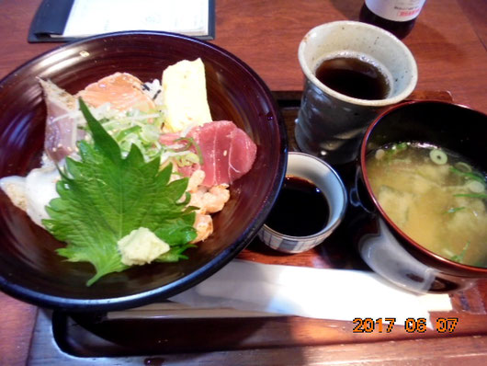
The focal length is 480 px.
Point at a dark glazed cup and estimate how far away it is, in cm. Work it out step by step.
Pixel: (337, 109)
Endpoints: (315, 155), (376, 27)
Span in the image = sqrt((376 - 315)^2 + (155 - 27)^2) = 142 px
Real span: about 9.0 cm
Depth = focal length * real span / span in the image = 480 * 9.0 / 142 = 30.4 cm
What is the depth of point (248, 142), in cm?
26.6
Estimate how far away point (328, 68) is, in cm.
31.1
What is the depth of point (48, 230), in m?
0.248
